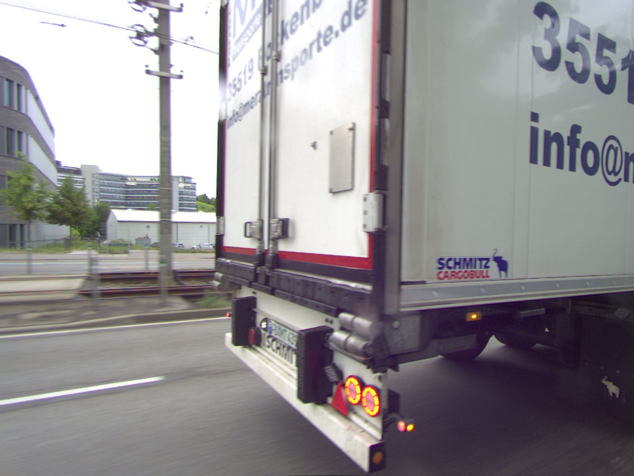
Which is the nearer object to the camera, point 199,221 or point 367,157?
point 199,221

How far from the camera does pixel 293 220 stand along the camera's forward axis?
4.12ft

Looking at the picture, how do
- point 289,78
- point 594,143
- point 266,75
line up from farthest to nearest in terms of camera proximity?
point 594,143 > point 266,75 > point 289,78

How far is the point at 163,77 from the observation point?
102 centimetres

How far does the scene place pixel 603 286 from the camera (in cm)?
241

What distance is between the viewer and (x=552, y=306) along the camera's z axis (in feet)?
6.92

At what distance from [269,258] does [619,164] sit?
2542 mm

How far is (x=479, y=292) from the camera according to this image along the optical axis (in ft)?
5.84

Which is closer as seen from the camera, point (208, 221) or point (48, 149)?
point (208, 221)

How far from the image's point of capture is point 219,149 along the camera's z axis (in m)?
1.10

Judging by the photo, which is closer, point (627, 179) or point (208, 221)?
point (208, 221)

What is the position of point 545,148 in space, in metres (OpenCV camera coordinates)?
(1.24, -0.47, 2.07)

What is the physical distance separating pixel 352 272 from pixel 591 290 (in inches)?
68.1

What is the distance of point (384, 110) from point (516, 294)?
112 centimetres

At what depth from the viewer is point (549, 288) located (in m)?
2.07

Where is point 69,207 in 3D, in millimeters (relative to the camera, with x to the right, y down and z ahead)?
(-21445, -2572, 34702)

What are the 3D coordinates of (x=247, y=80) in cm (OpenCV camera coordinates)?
(-23, -50, 129)

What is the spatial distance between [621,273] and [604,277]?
0.86ft

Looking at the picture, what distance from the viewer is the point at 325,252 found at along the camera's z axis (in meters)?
1.46

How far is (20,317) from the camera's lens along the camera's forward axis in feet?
22.2

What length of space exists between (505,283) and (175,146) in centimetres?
161

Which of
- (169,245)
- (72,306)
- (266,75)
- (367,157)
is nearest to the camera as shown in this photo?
(169,245)

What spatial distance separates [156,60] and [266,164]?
43 centimetres
